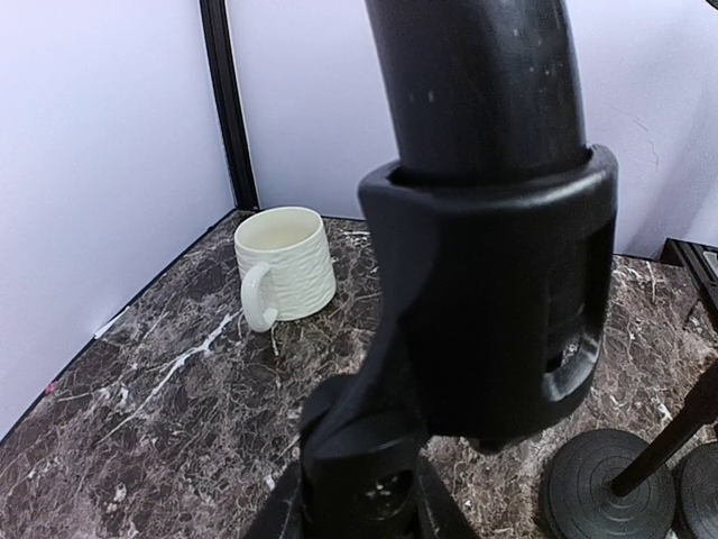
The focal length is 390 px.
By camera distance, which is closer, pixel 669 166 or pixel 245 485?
pixel 245 485

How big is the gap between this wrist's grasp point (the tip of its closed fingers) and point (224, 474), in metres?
0.213

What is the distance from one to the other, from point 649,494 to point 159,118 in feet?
2.197

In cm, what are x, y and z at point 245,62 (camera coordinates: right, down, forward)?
(-16.9, -33.7, 54.5)

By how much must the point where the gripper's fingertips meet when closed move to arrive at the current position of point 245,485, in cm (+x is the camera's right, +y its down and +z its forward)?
(-7.9, 10.4, 15.4)

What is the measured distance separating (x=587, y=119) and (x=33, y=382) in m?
0.767

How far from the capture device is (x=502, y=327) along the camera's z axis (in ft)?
0.161

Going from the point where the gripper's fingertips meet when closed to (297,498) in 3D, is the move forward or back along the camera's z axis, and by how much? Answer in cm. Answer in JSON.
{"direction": "back", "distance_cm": 1.9}

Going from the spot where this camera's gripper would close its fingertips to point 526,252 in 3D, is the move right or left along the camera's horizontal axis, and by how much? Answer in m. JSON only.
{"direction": "right", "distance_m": 0.019}

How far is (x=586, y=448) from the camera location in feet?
0.736

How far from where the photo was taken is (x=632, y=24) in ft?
1.064

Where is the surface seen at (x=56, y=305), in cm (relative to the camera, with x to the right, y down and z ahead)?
(-34.2, 4.1, 35.8)

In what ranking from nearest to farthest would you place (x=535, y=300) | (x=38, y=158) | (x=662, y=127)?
(x=535, y=300), (x=38, y=158), (x=662, y=127)

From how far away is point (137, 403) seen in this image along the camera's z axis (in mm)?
309

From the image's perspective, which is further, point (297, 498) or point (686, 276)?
point (686, 276)

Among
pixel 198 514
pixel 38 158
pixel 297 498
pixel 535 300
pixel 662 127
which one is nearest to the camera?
pixel 535 300

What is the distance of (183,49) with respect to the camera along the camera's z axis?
1.558 feet

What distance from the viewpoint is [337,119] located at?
0.556 metres

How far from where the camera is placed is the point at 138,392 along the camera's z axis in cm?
32.1

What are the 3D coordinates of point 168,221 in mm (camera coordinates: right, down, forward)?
(-268, -73, 526)

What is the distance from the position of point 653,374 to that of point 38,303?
644mm

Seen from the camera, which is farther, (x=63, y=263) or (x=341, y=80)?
(x=341, y=80)

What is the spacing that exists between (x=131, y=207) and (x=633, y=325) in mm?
625

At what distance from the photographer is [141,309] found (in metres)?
0.425

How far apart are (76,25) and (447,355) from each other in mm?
511

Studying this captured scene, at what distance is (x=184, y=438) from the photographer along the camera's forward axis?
0.921 ft

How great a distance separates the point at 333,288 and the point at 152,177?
305mm
